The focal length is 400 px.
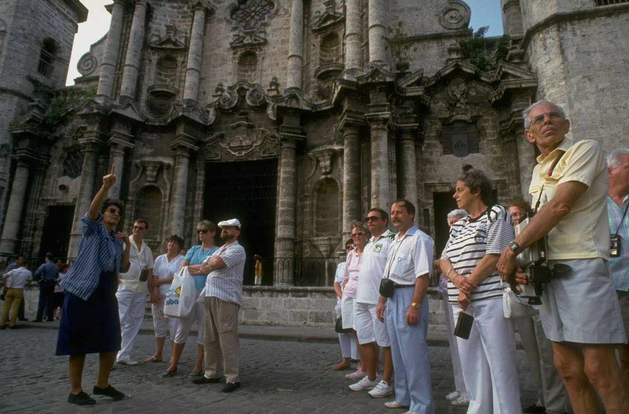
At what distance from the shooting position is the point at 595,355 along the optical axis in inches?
84.9

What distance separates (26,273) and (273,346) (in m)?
7.39

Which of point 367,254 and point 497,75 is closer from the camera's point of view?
point 367,254

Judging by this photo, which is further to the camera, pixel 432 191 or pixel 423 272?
pixel 432 191

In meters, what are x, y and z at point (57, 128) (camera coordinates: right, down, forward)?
(-11.63, -3.55, 18.25)

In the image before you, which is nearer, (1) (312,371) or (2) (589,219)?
(2) (589,219)

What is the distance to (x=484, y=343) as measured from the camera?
2.75m

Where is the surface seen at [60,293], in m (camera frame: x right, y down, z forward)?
(-8.08, 2.76, 12.83)

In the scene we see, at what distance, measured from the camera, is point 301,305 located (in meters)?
11.2

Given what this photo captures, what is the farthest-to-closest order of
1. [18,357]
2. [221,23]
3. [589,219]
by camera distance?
[221,23], [18,357], [589,219]

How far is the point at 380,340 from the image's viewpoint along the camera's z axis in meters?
4.23

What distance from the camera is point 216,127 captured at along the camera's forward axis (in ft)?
53.7

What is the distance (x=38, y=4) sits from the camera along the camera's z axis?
67.7ft

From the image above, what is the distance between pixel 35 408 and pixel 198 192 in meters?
12.8

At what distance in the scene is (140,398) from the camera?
3915mm

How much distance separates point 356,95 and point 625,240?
35.1 feet

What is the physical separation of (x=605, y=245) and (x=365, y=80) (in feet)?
36.9

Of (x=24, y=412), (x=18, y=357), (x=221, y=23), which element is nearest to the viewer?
(x=24, y=412)

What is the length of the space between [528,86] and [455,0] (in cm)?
586

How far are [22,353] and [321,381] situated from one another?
5.03 meters

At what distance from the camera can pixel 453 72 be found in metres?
13.9

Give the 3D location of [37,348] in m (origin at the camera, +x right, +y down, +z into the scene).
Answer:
(-4.82, 2.47, 6.99)

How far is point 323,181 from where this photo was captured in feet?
46.7
